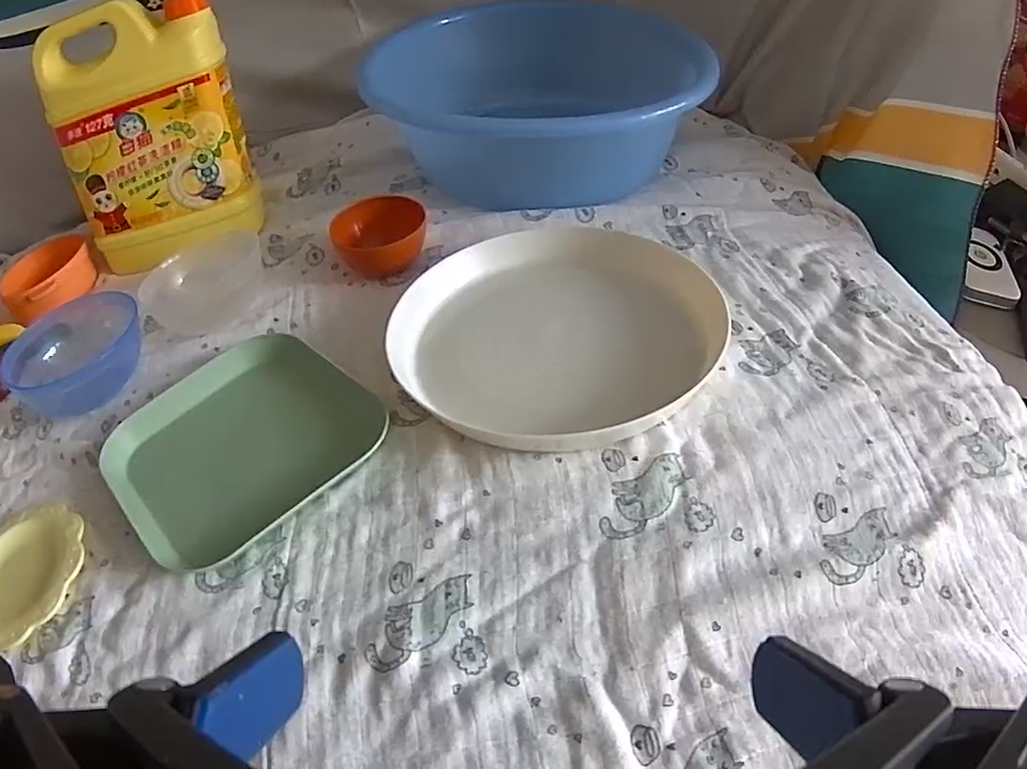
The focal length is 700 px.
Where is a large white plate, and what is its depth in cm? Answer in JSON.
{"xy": [574, 337], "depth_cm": 38.6}
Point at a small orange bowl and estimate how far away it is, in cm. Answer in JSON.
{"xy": [376, 219], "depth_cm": 45.5}
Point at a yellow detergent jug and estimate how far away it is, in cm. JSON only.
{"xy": [147, 121], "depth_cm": 40.6}
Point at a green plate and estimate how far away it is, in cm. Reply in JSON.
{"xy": [245, 439], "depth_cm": 35.5}
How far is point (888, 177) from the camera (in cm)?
48.9
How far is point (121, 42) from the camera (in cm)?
36.4
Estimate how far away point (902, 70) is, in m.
0.46
